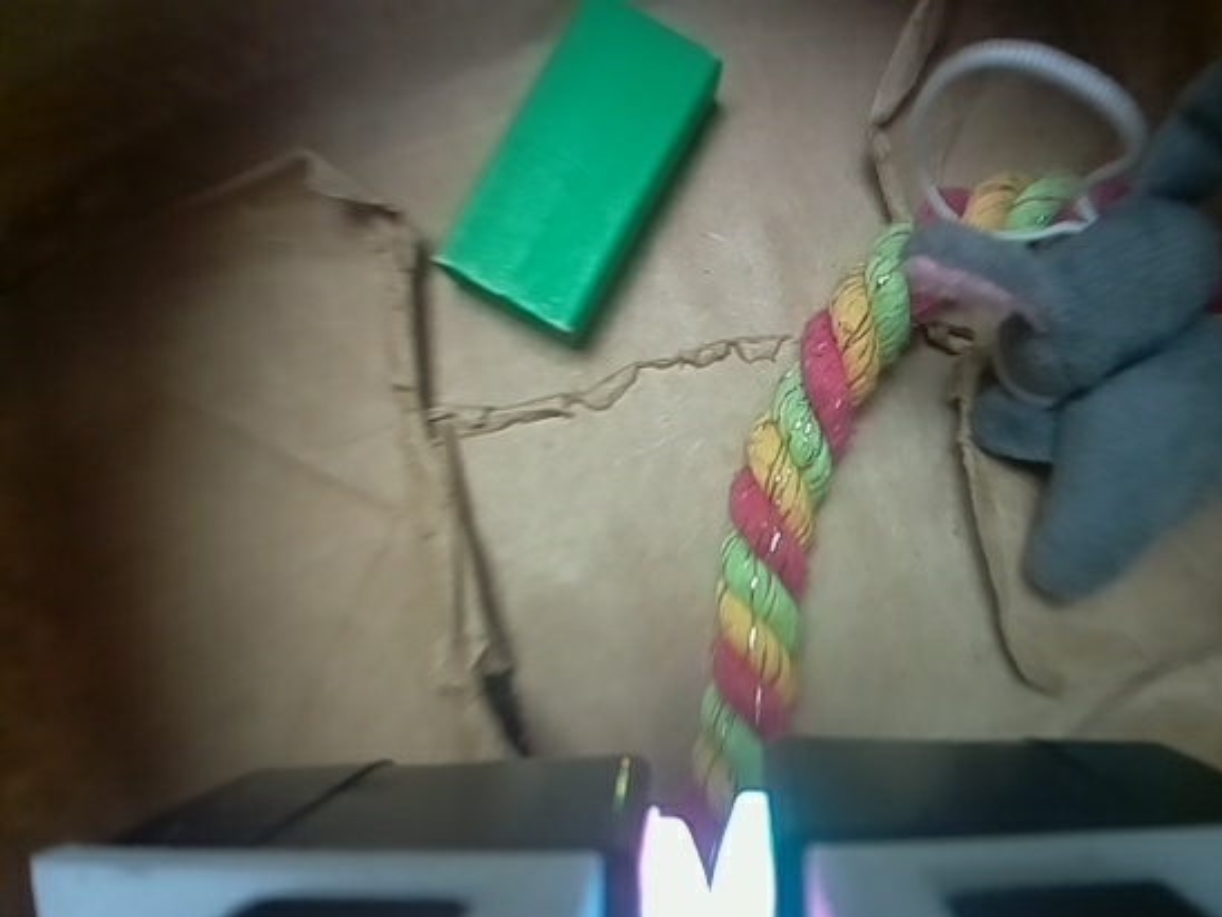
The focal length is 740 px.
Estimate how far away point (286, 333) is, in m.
0.146
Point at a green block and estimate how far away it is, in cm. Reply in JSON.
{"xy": [616, 105], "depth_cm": 13.5}
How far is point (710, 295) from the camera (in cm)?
15.0
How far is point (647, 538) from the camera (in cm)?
15.1
